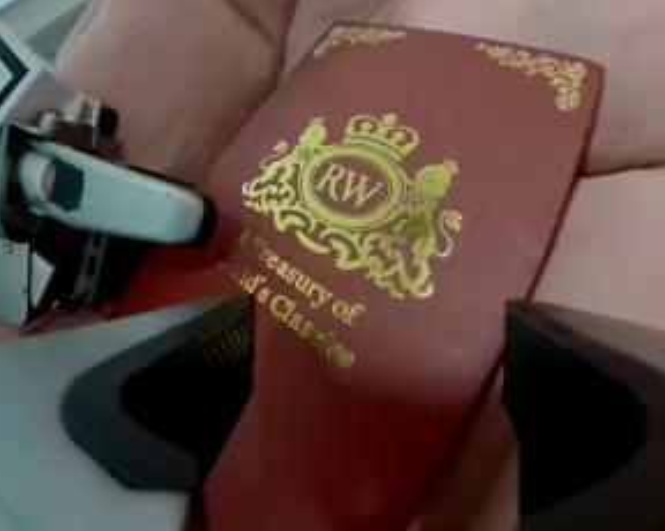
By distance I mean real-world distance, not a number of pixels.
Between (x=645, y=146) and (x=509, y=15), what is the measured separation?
0.114 meters

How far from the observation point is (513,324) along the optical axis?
8.0cm

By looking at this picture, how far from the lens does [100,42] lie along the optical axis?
242 millimetres

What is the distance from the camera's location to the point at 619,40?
0.354 feet

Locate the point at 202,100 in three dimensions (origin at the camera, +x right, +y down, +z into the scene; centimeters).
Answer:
(-11.7, -13.4, 27.2)

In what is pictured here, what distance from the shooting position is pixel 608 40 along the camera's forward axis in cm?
11.2

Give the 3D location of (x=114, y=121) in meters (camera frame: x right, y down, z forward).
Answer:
(-0.155, -0.088, 0.214)

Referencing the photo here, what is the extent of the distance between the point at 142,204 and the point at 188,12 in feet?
0.768

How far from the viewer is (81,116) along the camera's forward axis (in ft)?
0.633

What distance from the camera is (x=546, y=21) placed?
5.39 inches

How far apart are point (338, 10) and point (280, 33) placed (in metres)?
0.071

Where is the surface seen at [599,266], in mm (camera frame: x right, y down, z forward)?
(122, 9, 140)

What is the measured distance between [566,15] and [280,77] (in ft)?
0.823

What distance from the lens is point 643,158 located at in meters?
0.129

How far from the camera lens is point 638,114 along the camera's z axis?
0.386ft

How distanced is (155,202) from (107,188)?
0.023 metres

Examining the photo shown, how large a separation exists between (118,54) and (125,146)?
85mm

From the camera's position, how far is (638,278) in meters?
0.126
